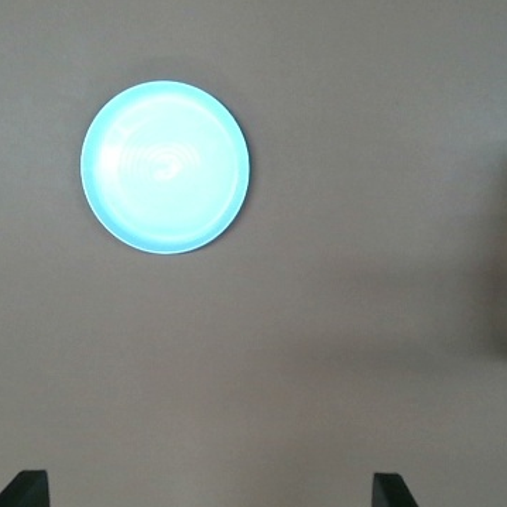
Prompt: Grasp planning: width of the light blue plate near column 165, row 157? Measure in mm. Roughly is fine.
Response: Around 185 millimetres, I'd say.

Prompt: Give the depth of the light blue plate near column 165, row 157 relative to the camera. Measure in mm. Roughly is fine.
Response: Somewhere near 607 millimetres.

